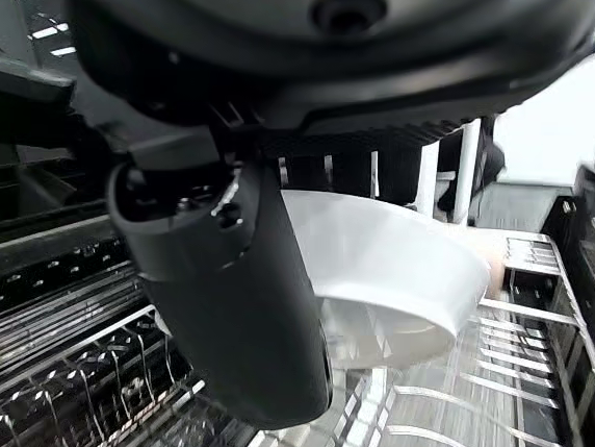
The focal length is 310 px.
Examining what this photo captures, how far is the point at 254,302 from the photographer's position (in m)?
0.069

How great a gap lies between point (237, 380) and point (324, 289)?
0.038m

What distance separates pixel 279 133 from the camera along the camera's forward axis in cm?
6.2

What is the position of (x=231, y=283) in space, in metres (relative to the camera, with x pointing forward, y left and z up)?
(0.065, 0.014, -0.013)

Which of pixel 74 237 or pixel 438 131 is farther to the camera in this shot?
pixel 74 237

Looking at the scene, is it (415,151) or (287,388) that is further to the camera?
(415,151)

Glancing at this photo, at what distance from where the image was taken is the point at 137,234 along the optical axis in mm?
61

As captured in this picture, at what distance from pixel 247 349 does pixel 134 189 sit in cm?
4.4

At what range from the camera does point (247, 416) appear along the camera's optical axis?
0.096 m

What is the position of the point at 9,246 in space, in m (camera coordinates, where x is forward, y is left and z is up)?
(0.157, 0.140, -0.011)

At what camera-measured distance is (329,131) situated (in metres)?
0.062

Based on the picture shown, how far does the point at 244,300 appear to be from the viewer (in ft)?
0.223

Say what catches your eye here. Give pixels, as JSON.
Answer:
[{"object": "bowl", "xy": [393, 270]}]

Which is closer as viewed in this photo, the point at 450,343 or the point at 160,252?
the point at 160,252

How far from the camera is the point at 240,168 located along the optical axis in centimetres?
6.1

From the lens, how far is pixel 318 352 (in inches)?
3.53

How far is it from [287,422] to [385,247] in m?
0.065

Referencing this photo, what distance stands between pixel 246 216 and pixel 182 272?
0.017 meters
